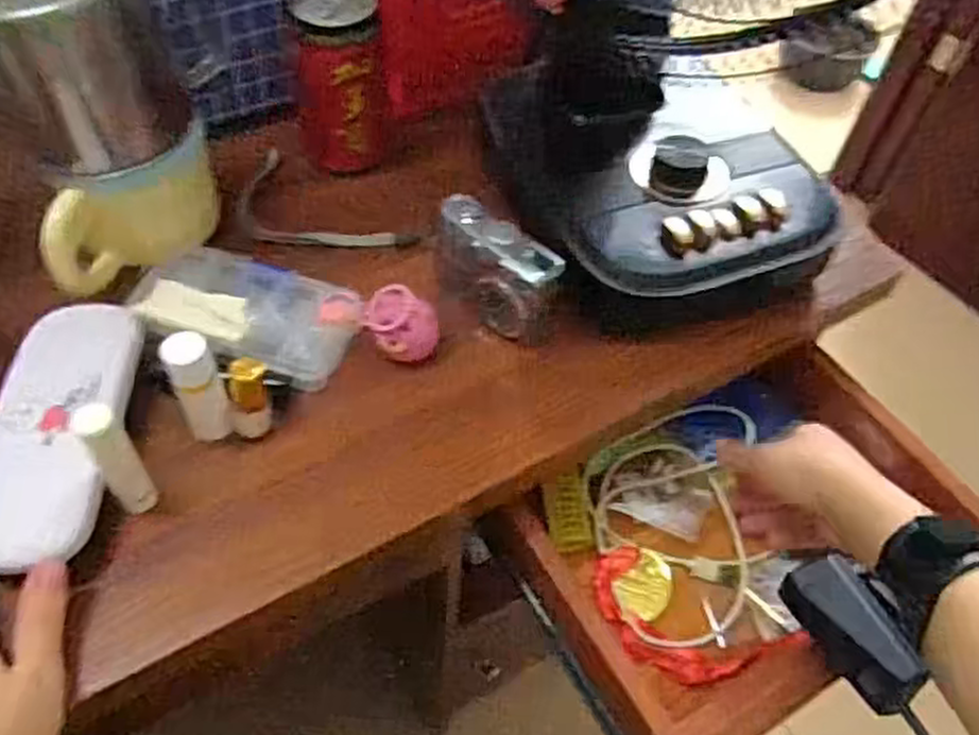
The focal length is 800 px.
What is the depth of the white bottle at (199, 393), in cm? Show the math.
Endpoints: (176, 332), (221, 440)
Actual size: about 6.1 cm
Size in pixels = sqrt((221 - 176)^2 + (440 - 332)^2) = 117 px
Distance = focal length * actual size / size in pixels = 800 * 6.1 / 117 = 41.7 cm
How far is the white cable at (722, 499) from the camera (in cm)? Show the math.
Endpoints: (685, 406), (674, 650)
Actual size: about 16.8 cm
Size in pixels = sqrt((685 - 674)^2 + (650 - 406)^2) = 244 px
Distance = focal length * actual size / size in pixels = 800 * 16.8 / 244 = 55.1 cm
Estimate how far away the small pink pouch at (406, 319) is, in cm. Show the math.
Endpoints: (401, 284), (401, 363)
Actual size: about 4.7 cm
Size in pixels = 363 - 284 = 79 px
Distance = focal length * actual size / size in pixels = 800 * 4.7 / 79 = 47.6 cm
